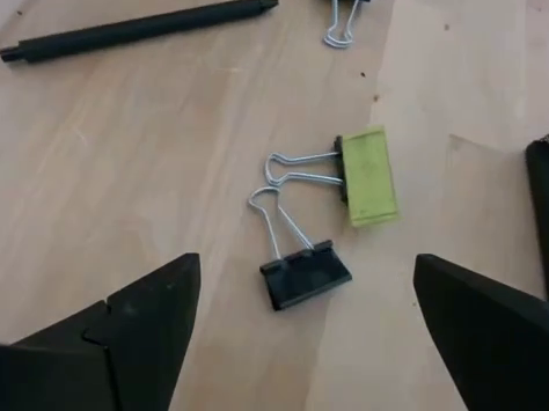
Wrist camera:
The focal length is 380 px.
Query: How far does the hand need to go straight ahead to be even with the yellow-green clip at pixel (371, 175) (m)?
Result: The yellow-green clip at pixel (371, 175) is 0.065 m ahead.
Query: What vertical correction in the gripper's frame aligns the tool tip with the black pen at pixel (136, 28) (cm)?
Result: The up/down offset of the black pen at pixel (136, 28) from the tool axis, in the end effector's frame, is 7.3 cm up.
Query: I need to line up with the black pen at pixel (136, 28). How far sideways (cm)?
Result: 8.0 cm left, approximately.
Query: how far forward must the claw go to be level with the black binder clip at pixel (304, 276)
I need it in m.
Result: Still 0.037 m.
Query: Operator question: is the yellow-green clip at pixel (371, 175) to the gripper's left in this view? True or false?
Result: False.
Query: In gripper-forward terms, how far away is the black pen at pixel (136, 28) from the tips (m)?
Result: 0.115 m more.
